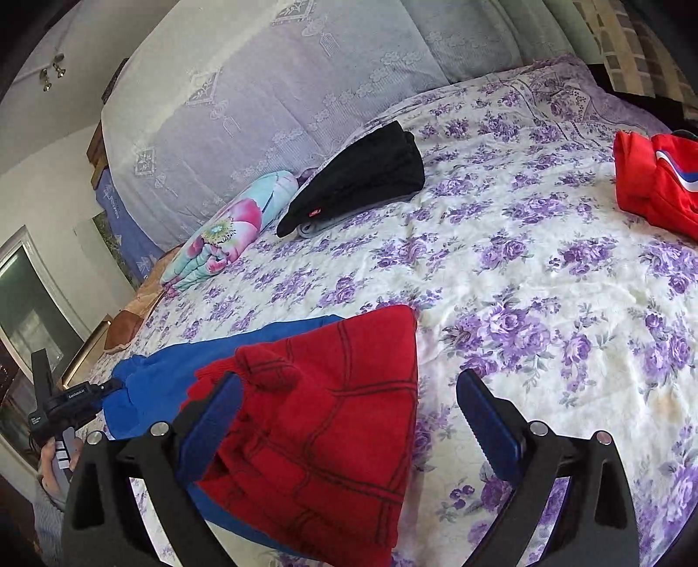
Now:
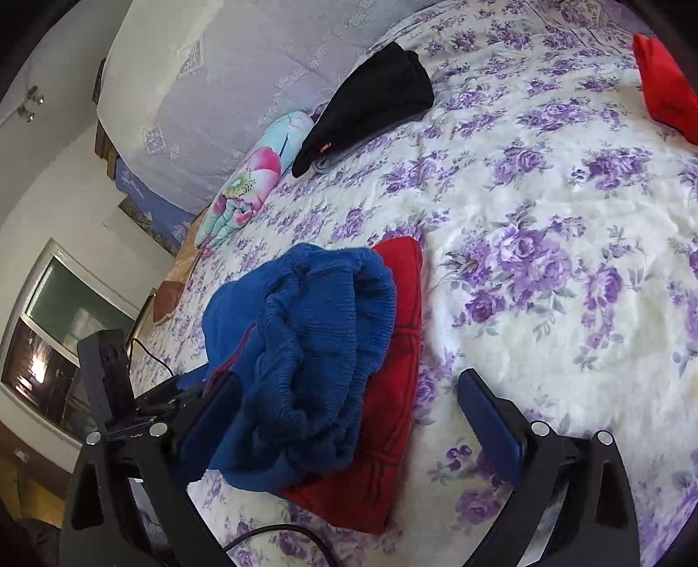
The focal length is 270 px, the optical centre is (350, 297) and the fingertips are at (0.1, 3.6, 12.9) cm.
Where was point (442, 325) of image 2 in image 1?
[440, 386]
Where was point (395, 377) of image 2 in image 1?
[396, 425]
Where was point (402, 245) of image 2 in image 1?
[399, 312]
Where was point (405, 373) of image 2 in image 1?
[405, 422]
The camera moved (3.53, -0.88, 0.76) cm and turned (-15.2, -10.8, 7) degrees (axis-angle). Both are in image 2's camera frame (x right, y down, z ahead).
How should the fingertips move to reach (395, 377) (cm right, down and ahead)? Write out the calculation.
Same point in image 1: (396, 425)
Lens distortion: too large to triangulate
Estimated depth ≈ 11.3 cm
Right of the camera ≈ 1.9 cm
Down from the camera ≈ 3.5 cm
Offset = (right, down, depth) − fingertips = (1.9, 3.5, 11.3) − (0.1, 3.6, 12.9) = (1.8, -0.1, -1.6) cm
Between the fingers? yes
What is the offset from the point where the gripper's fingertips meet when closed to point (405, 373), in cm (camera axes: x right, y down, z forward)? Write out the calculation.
Same point in image 1: (405, 422)
Lens distortion: too large to triangulate
Estimated depth ≈ 11.3 cm
Right of the camera ≈ 2.4 cm
Down from the camera ≈ 3.3 cm
Offset = (right, down, depth) − fingertips = (2.4, 3.3, 11.3) − (0.1, 3.6, 12.9) = (2.3, -0.3, -1.6) cm
Between the fingers? maybe
